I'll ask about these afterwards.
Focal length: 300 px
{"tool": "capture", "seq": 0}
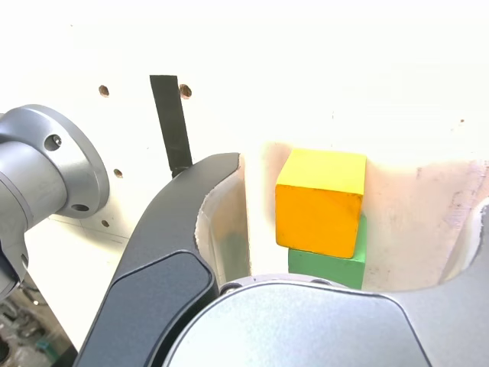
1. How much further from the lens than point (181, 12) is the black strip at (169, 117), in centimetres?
about 3.7 cm
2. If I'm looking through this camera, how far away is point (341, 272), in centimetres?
about 15.6 cm
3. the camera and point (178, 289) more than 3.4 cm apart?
yes
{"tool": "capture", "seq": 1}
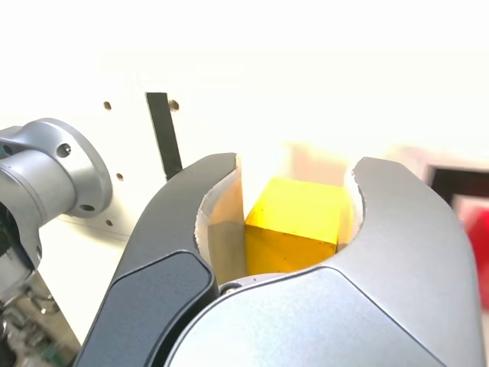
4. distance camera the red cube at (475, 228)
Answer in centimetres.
about 16.8 cm
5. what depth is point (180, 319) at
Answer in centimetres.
about 6.0 cm
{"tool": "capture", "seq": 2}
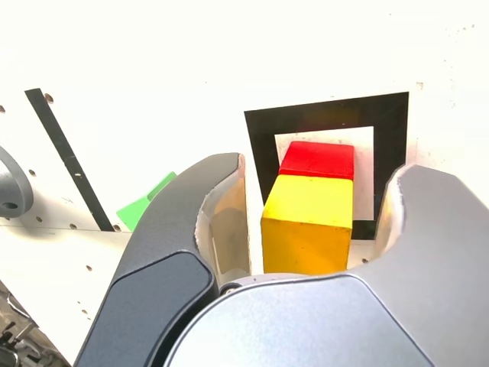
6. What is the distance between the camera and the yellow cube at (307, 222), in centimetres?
about 13.1 cm
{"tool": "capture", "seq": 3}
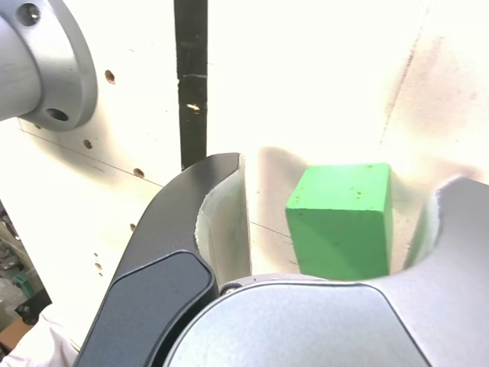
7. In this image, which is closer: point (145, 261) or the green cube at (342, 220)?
point (145, 261)
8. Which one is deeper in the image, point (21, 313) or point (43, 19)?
point (21, 313)
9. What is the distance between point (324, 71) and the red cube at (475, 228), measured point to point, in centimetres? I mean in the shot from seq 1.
about 12.4 cm
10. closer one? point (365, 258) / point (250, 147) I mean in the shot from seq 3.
point (365, 258)
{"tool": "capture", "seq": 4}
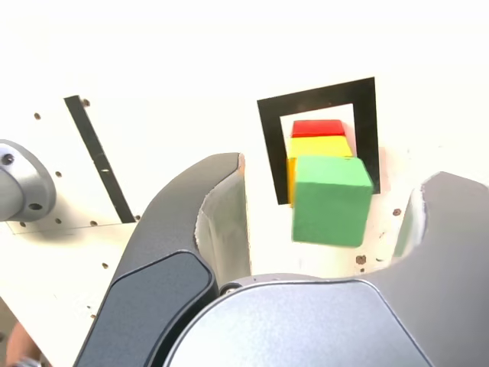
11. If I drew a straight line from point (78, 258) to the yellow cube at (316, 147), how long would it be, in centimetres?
about 35.5 cm
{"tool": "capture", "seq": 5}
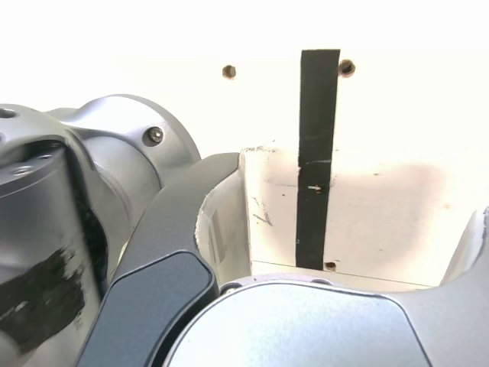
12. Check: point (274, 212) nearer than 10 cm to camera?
no
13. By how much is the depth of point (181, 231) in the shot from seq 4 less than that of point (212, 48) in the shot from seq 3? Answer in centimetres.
6.9 cm
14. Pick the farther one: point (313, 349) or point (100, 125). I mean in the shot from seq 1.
point (100, 125)
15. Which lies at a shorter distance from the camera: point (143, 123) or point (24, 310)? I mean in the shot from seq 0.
point (143, 123)
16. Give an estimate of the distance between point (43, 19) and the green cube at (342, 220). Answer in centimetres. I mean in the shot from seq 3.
about 19.5 cm
